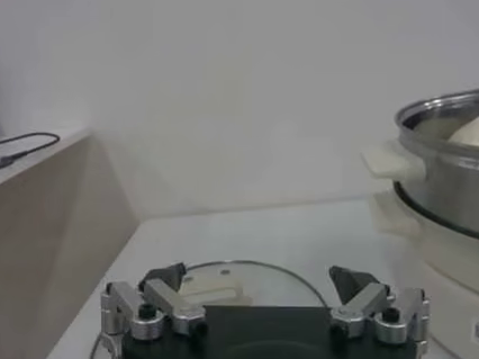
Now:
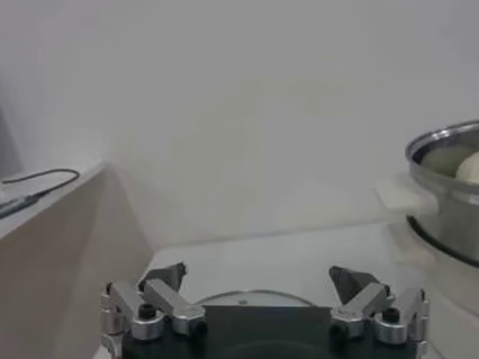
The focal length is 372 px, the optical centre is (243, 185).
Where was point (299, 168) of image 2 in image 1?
[288, 140]
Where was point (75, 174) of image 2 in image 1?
[56, 138]
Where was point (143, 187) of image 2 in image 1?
[128, 156]
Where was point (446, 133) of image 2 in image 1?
[439, 102]
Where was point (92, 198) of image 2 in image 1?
[76, 166]
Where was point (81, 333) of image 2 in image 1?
[64, 303]
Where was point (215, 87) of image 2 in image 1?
[204, 53]
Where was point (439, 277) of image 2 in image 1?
[423, 245]
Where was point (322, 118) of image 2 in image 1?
[313, 89]
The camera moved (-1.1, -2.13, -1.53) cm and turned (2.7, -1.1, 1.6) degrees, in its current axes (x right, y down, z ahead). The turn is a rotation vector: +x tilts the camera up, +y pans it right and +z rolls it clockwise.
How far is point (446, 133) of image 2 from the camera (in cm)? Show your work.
Match in image 1: (439, 102)
Lens distortion: small
Without the rotation = (439, 102) rotated by (-2.7, 1.1, -1.6) degrees = (444, 114)
Parallax in y = 114 - 133 = -19 px
Pixels from centre = 114 - 185 = -71 px
Depth = (focal length · move down - pixels from centre · move ahead) / parallax = (372 · (-2.13) - (-71) · (-1.53)) / (-19) = (-792.36 - 108.63) / (-19) = -900.99 / (-19) = 47.4 cm
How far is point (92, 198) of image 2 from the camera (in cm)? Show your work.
Match in image 1: (76, 166)
Lens distortion: small
Without the rotation = (76, 166) rotated by (-2.7, 1.1, -1.6) degrees = (84, 188)
Parallax in y = 188 - 198 = -10 px
Pixels from centre = 188 - 185 = 3 px
Depth = (focal length · move down - pixels from centre · move ahead) / parallax = (372 · (-2.13) - 3 · (-1.53)) / (-10) = (-792.36 - (-4.59)) / (-10) = -787.77 / (-10) = 78.8 cm
